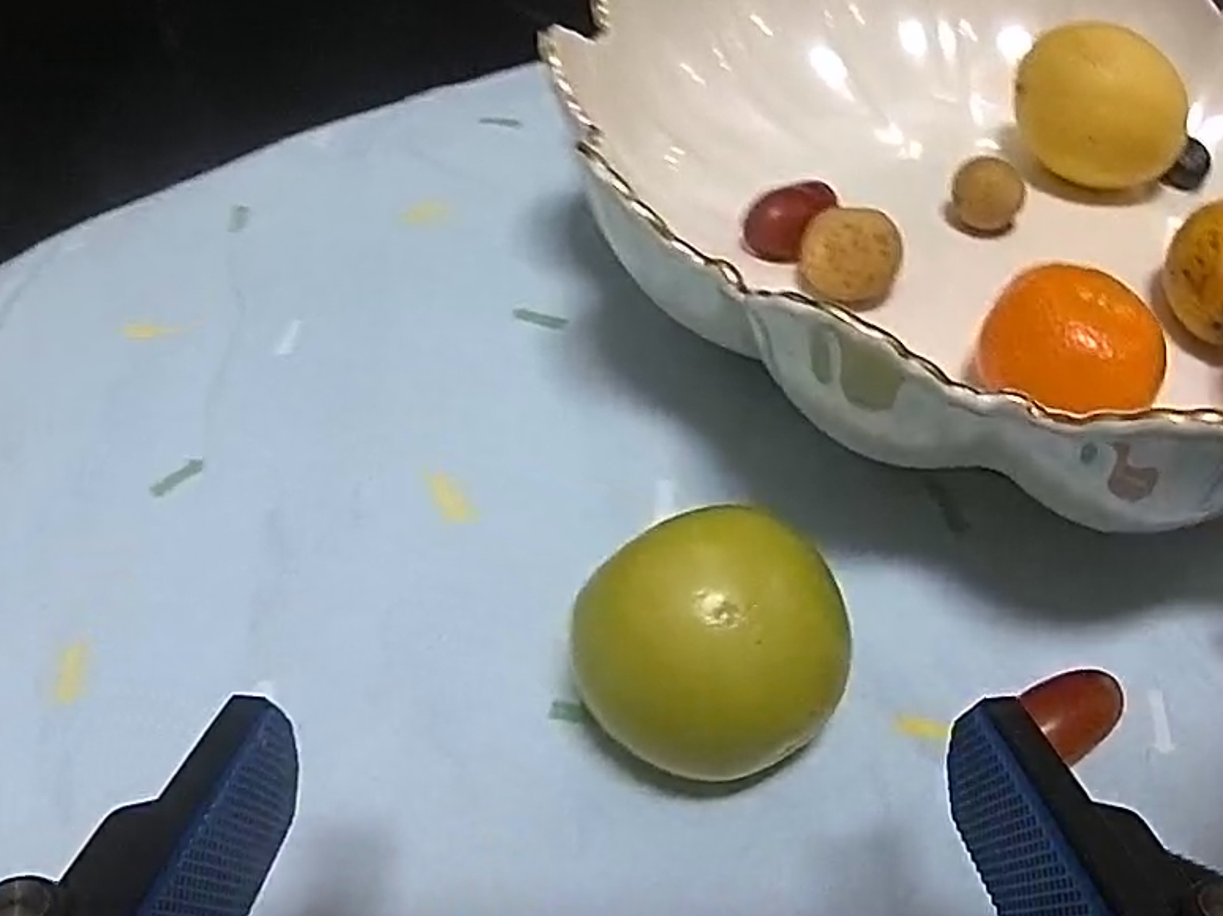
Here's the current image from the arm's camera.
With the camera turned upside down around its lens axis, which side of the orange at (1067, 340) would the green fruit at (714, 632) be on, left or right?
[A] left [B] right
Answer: B
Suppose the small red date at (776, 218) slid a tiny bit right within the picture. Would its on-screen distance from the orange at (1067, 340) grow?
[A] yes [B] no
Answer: B
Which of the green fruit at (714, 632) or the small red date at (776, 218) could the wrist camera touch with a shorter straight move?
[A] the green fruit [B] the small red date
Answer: A
